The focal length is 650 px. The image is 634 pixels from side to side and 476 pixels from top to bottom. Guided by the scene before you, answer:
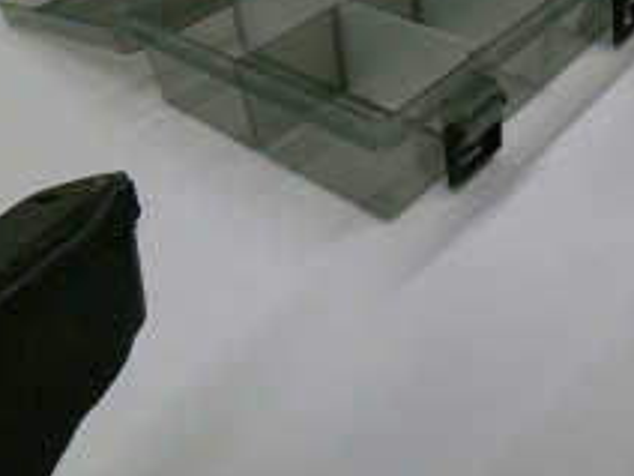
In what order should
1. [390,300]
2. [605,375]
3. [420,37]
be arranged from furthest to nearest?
[420,37], [390,300], [605,375]

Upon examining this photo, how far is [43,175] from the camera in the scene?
0.256 meters

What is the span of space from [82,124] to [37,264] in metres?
0.218

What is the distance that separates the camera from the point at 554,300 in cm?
17.9

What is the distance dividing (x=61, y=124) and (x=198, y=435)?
164 millimetres

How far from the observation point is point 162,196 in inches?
9.36

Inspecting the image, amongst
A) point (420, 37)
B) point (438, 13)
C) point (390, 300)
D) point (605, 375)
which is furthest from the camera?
point (438, 13)

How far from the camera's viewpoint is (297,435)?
0.165m

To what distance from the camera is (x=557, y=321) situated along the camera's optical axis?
17.4 centimetres

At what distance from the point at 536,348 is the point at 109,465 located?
110 mm

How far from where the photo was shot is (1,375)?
7.0cm

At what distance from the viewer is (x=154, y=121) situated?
0.893ft

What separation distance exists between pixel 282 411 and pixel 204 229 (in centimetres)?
7.6

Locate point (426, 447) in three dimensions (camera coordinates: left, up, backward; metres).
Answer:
(-0.027, -0.050, -0.156)

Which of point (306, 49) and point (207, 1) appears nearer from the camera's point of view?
point (306, 49)

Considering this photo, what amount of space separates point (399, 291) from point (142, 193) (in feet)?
0.339

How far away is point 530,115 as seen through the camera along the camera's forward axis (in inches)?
9.49

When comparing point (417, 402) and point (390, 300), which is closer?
point (417, 402)

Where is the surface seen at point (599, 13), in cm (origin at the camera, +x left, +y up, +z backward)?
(-12.0, 9.6, -25.7)

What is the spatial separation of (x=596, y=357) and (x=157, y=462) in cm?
11.3

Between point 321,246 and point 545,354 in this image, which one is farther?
point 321,246

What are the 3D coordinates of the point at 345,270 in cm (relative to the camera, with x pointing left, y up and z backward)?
(-0.9, -1.0, -19.9)

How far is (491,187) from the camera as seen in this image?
0.708 ft
